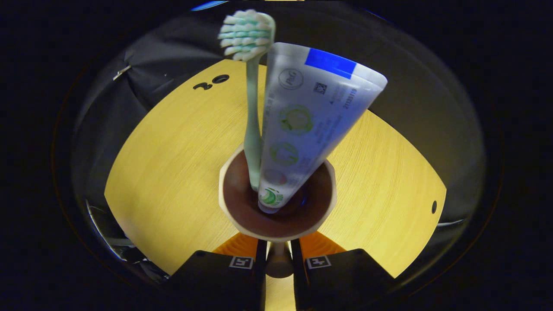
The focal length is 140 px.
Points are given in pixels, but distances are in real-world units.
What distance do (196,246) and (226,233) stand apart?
0.122 metres

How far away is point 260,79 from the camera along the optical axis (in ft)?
1.534

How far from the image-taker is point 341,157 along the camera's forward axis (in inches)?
14.82

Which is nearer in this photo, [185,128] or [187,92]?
[185,128]

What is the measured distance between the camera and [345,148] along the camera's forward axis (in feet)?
1.271

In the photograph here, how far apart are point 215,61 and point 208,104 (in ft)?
0.709

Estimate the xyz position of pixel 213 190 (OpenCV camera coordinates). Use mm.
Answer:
(-168, 94, 329)

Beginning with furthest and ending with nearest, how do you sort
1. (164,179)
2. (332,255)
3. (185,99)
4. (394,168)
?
1. (185,99)
2. (394,168)
3. (164,179)
4. (332,255)

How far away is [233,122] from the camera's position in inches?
15.75

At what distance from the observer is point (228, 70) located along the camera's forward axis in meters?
0.506

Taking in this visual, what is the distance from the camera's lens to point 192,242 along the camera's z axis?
0.882 feet

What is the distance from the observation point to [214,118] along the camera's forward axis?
0.405m

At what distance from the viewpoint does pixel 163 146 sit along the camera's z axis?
36.4 cm

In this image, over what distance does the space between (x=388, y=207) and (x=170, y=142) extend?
2.568 feet

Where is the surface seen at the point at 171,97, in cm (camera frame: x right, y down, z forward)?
(-50.4, -33.4, 44.7)

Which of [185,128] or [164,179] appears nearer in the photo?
[164,179]

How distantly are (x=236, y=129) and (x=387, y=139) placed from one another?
22.10 inches
